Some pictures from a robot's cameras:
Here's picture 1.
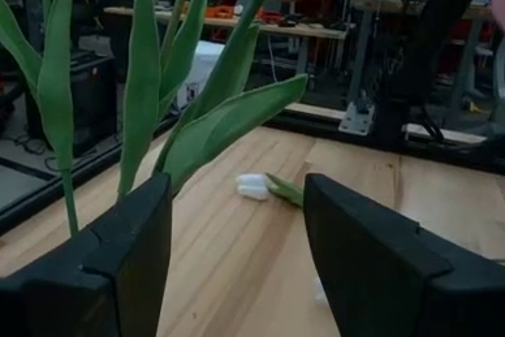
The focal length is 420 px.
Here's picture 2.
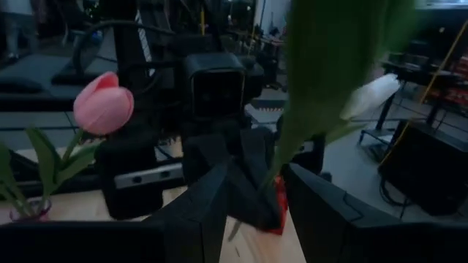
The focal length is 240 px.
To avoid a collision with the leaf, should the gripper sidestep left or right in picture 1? right
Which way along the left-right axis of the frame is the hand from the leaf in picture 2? right
